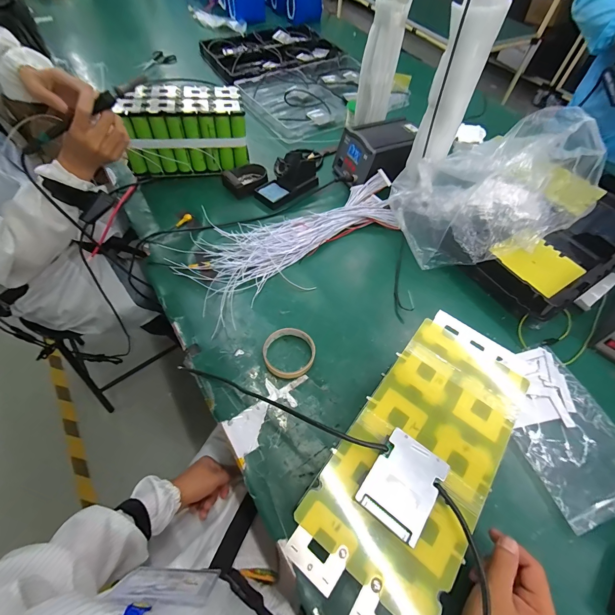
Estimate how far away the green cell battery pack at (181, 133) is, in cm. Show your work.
Opposite edges: (114, 110), (244, 110)
Physical size ≈ 32.0 cm
Size in the image = 244 - 114 = 130 px
Focal length ≈ 310 px
Distance from the camera = focal length · physical size / size in the image = 310 · 32.0 / 130 = 76.3 cm
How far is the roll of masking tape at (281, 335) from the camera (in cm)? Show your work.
Opposite edges: (261, 352), (315, 352)
Physical size ≈ 8.9 cm
Size in the image = 315 - 261 = 54 px
Distance from the camera = focal length · physical size / size in the image = 310 · 8.9 / 54 = 51.1 cm
